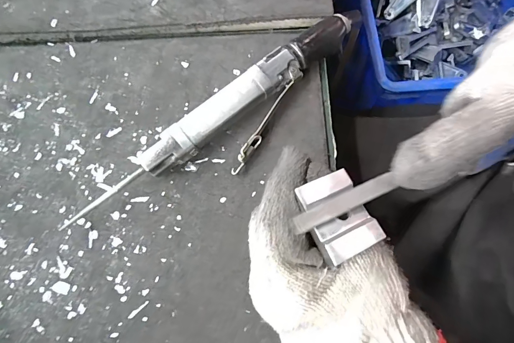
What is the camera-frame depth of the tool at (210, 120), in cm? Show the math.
Edges: (60, 228), (360, 15)
True size parallel to the image plane ≈ 30.2 cm
Apparent size = √((360 − 60)² + (228 − 15)²) = 368 px
Focal length ≈ 330 px
Depth = focal length × true size ÷ apparent size = 330 × 30.2 ÷ 368 = 27.1 cm
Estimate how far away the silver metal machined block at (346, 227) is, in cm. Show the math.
Edges: (315, 179), (357, 255)
True size parallel to the image plane ≈ 4.7 cm
Apparent size = √((357 − 315)² + (255 − 179)²) = 87 px
Depth = focal length × true size ÷ apparent size = 330 × 4.7 ÷ 87 = 17.8 cm
